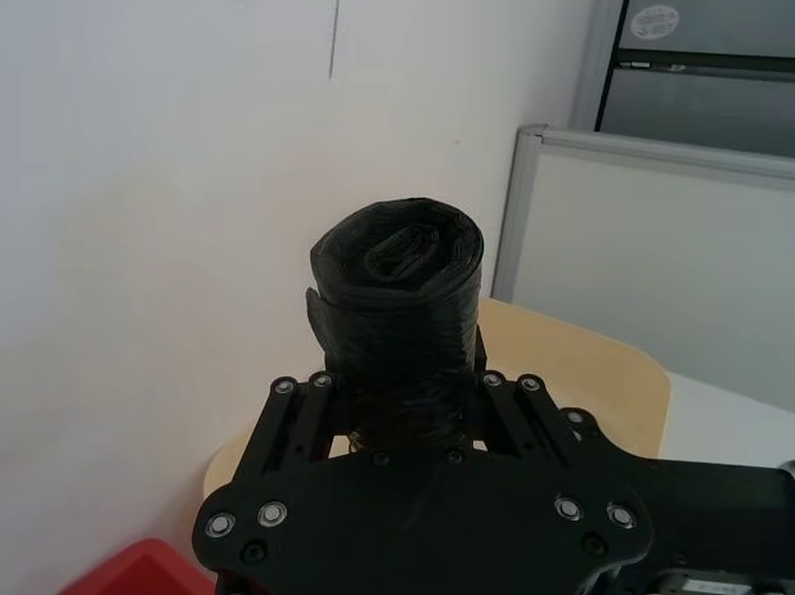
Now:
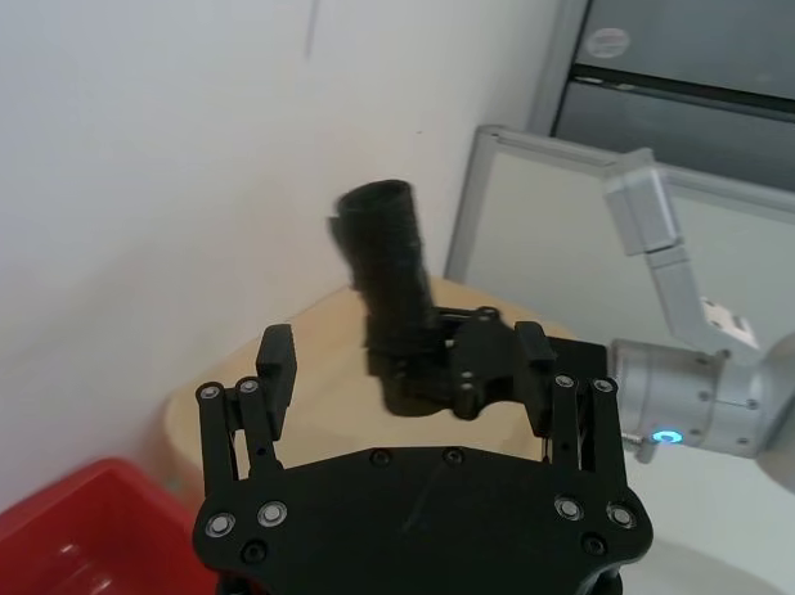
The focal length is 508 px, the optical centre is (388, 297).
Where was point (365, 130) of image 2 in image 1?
[398, 148]
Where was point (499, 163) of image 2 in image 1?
[543, 166]
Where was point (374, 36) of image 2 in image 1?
[402, 43]
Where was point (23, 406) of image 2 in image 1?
[43, 499]
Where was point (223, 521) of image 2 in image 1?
on the gripper
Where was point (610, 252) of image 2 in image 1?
[678, 255]
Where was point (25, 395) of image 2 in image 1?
[43, 486]
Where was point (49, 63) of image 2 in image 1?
[32, 117]
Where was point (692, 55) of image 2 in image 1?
[755, 24]
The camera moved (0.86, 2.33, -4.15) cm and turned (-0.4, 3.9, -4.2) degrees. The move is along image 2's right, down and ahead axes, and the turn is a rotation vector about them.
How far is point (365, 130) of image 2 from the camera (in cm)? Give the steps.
Same point in image 1: (398, 148)
Lens distortion: small
Without the rotation = (398, 148) rotated by (0.4, -3.9, 4.2) degrees = (374, 144)
Disparity in y = 144 − 130 = 14 px
Pixels from centre = 144 − 297 = -153 px
Depth = (focal length × move down − pixels from centre × move ahead) ÷ disparity = (508 × 2.33 − (-153) × (-4.15)) ÷ 14 = (1183.64 − 634.95) ÷ 14 = 548.69 ÷ 14 = 39.2 cm
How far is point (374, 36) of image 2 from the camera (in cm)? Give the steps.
Same point in image 1: (402, 43)
Lens distortion: small
Without the rotation = (402, 43) rotated by (0.4, -3.9, 4.2) degrees = (386, 39)
Disparity in x = 386 − 374 = 12 px
Pixels from centre = 386 − 388 = -2 px
Depth = (focal length × move right − pixels from centre × move ahead) ÷ disparity = (508 × 0.86 − (-2) × (-4.15)) ÷ 12 = (436.88 − 8.3) ÷ 12 = 428.58 ÷ 12 = 35.7 cm
